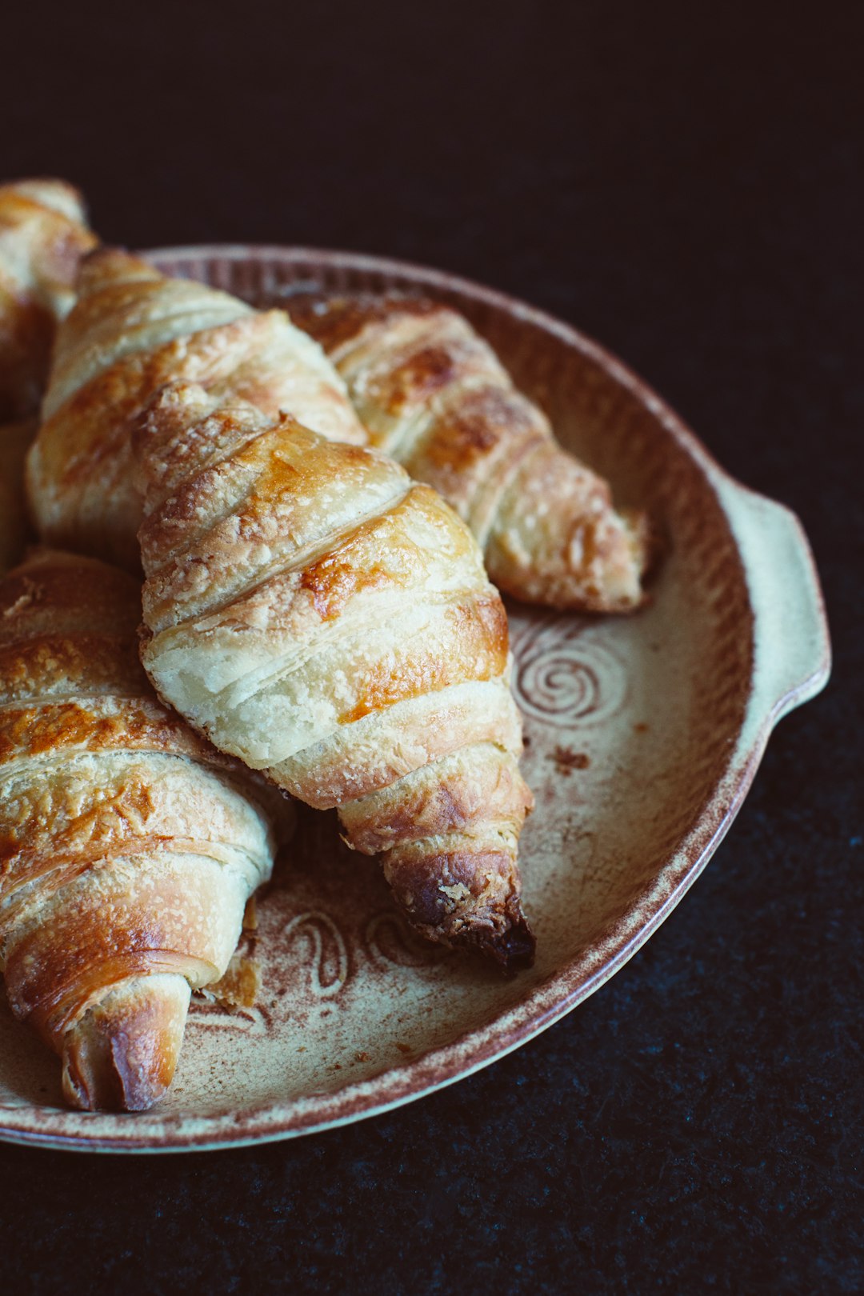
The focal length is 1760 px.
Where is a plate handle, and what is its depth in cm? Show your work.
Location: (780, 600)
Edges: (754, 491), (801, 704)
Span in pixels = √((801 − 754)² + (704 − 491)²) = 218 px
Physical span ≈ 4.8 cm
Distance = focal length × physical span ÷ span in pixels = 1760 × 4.8 ÷ 218 = 38.8 cm
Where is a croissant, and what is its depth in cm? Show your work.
Location: (337, 650)
Edges: (166, 390), (529, 961)
Span in pixels = √((529 − 166)² + (961 − 390)²) = 677 px
Physical span ≈ 12.5 cm
Distance = focal length × physical span ÷ span in pixels = 1760 × 12.5 ÷ 677 = 32.5 cm
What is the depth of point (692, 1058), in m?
0.349
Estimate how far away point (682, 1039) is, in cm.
35.2
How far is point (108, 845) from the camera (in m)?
0.317
